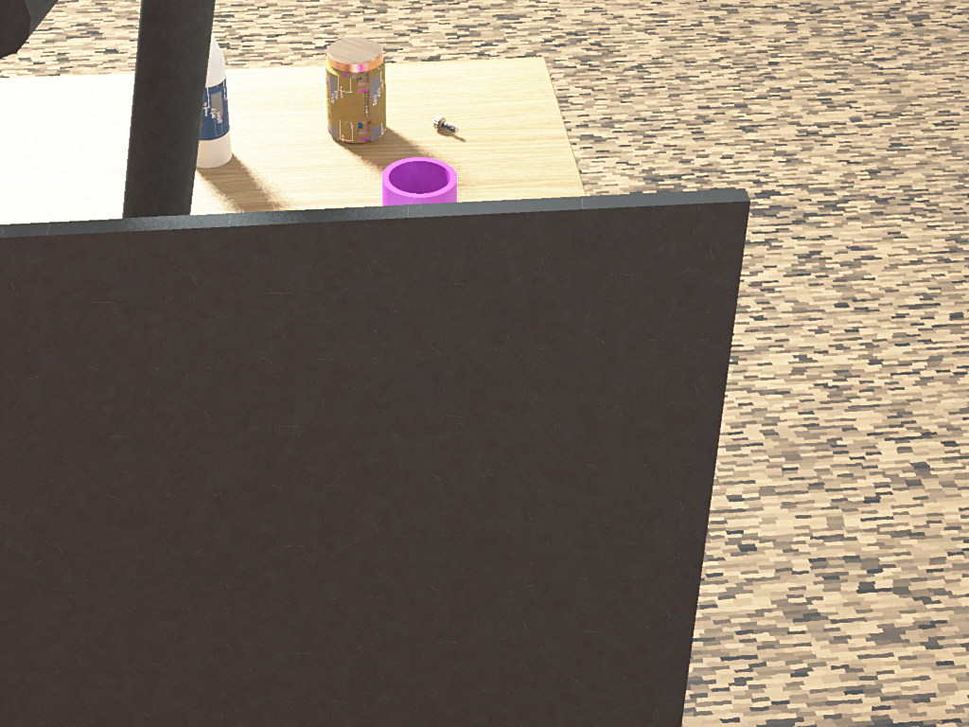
more distant: pixel (321, 49) or the jar at (356, 90): pixel (321, 49)
nearer the camera, pixel (316, 716) or the bolt at (443, 124): pixel (316, 716)
farther from camera (pixel (311, 60) vs pixel (368, 111)): pixel (311, 60)
further back: pixel (701, 602) or pixel (214, 115): pixel (701, 602)
